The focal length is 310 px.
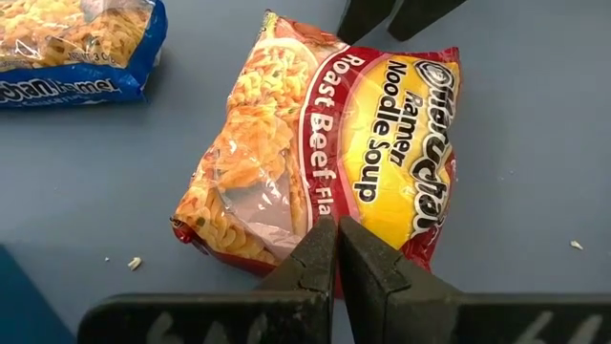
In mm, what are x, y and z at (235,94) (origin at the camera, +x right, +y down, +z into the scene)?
(-29, -32, 124)

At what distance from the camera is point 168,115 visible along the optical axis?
17.0 centimetres

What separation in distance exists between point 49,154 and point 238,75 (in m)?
0.107

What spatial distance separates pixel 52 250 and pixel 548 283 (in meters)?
0.213

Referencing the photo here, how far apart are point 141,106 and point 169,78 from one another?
0.024 m

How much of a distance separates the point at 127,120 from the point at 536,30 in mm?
272

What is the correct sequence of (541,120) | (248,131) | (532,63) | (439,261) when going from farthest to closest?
1. (532,63)
2. (541,120)
3. (439,261)
4. (248,131)

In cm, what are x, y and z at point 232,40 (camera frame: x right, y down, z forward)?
(-5.0, -8.8, 20.2)

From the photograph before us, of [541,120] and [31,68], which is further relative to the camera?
[541,120]

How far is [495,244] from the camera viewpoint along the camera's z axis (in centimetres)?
13.9

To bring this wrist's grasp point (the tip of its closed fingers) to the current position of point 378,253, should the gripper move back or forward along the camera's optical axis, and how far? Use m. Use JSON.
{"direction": "back", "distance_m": 0.035}

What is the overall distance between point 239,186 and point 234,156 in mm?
12

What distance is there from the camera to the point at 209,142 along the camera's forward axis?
0.530 feet

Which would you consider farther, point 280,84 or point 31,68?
point 31,68

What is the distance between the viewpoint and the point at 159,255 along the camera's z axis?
132 mm

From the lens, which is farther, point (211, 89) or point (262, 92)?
point (211, 89)

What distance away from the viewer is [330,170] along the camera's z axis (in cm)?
10.7

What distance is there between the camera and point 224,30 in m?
0.206

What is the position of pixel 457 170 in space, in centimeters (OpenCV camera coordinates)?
(7.6, -0.2, 15.8)

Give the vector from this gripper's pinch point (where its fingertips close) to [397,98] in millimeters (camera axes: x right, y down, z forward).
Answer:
(23, -47, 6)

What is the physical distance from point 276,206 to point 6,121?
167 mm

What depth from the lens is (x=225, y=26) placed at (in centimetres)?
20.8

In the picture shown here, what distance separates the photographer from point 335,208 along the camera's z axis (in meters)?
0.102

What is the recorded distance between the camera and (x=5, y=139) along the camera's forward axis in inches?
6.24

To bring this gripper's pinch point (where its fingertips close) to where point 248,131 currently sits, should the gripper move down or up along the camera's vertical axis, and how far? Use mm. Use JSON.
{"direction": "up", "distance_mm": 35}

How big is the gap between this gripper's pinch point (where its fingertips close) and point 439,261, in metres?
0.057

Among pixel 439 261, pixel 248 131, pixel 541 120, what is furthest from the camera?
pixel 541 120
